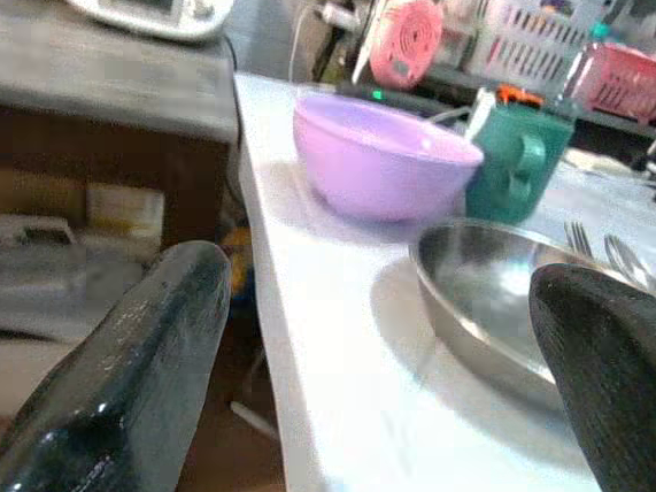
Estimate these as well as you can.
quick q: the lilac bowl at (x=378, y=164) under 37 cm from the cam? Yes.
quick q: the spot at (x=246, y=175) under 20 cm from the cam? No.
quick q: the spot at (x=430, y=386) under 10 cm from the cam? No.
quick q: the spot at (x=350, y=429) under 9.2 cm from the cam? No.
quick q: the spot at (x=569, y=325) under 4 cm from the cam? No.
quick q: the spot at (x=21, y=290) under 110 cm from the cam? Yes.
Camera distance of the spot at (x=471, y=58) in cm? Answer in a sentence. The spot at (x=471, y=58) sits 84.8 cm from the camera.
